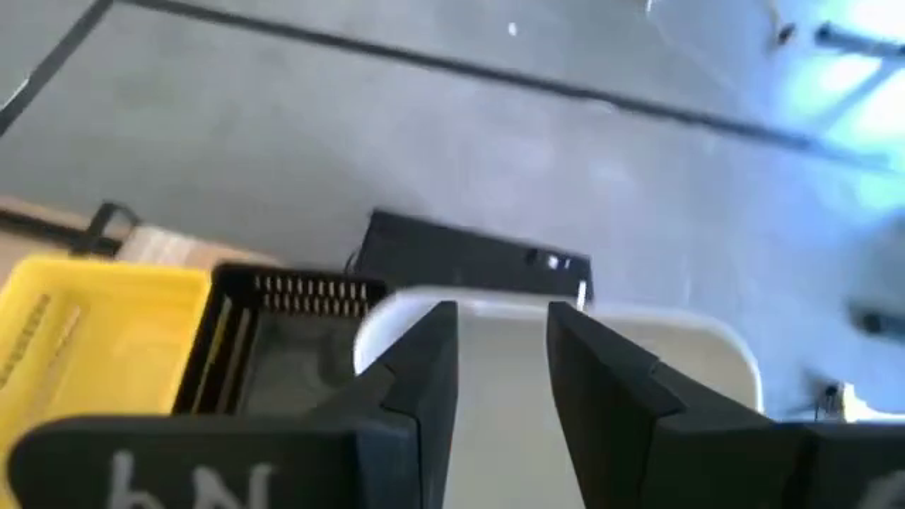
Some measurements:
What is the forward (approach-axis) distance from the jaw tips to the black basket at [256, 290]? (Unit: cm) Round it. Write numbers in words.
=> seventeen centimetres
What is the forward (approach-axis) distance from the jaw tips to the yellow basket at [99, 317]? (Unit: cm) Round it. Write numbers in words.
=> seventeen centimetres
